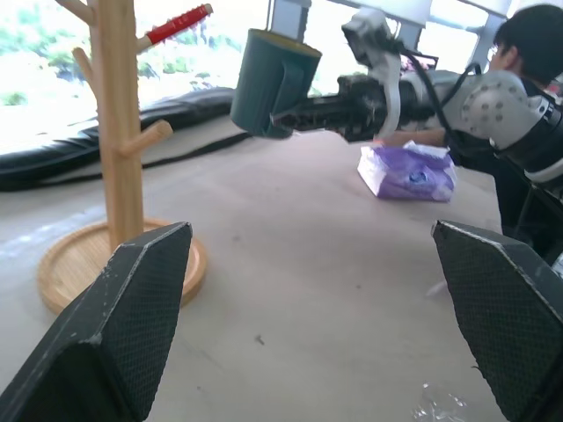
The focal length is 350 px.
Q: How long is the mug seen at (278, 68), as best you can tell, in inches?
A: 3.9 inches.
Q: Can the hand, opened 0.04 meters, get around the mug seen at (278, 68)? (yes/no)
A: No.
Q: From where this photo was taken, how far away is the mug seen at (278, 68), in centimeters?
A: 32.3 centimeters.
